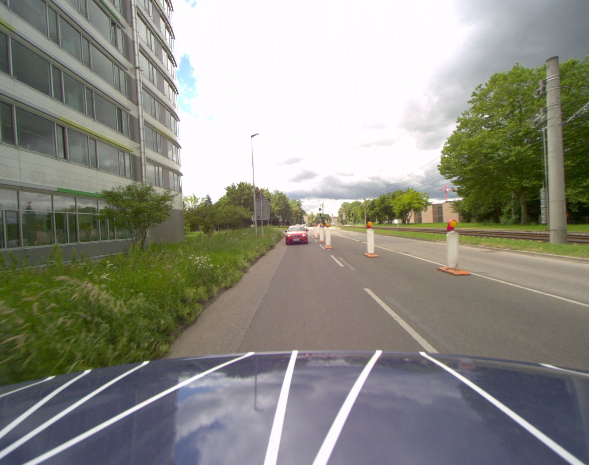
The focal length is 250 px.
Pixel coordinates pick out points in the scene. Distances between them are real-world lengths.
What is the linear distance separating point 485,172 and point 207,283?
108ft

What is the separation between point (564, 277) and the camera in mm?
6486

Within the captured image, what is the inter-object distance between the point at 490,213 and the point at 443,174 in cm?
1790

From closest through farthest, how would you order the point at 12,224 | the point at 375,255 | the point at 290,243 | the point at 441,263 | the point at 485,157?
the point at 441,263, the point at 375,255, the point at 12,224, the point at 290,243, the point at 485,157

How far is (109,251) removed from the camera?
17.3 metres

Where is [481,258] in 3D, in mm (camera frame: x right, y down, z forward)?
(7218, 1018, 9568)

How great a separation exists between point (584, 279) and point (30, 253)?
69.1ft

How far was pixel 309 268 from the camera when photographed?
9155mm

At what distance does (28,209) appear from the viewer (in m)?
13.3

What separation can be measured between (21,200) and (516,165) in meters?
39.7

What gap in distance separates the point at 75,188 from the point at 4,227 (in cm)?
434

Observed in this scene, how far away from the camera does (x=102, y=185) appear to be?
16861mm

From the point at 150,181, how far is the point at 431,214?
251ft

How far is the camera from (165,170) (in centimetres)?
2497

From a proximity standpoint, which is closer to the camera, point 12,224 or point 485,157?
point 12,224

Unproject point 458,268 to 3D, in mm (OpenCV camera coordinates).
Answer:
(5393, 1178, 8146)

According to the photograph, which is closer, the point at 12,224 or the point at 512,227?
the point at 12,224

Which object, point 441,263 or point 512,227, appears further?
point 512,227

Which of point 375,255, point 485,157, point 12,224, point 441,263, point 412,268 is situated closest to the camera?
point 412,268

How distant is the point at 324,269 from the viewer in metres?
8.80

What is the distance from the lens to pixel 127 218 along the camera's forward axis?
9.69m

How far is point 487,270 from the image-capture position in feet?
25.1

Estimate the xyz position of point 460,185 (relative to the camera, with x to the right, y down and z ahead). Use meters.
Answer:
(22.53, -6.42, 33.48)
